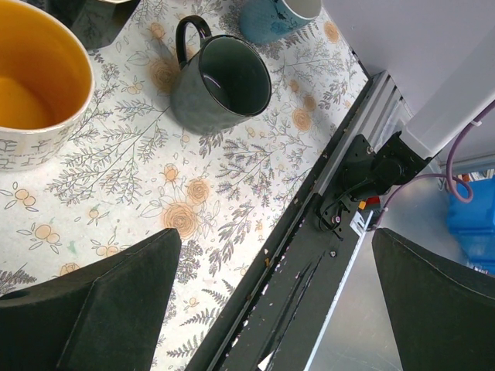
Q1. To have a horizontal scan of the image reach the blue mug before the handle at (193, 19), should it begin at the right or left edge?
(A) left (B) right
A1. B

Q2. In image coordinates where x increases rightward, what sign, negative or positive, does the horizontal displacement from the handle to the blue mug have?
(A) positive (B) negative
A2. A

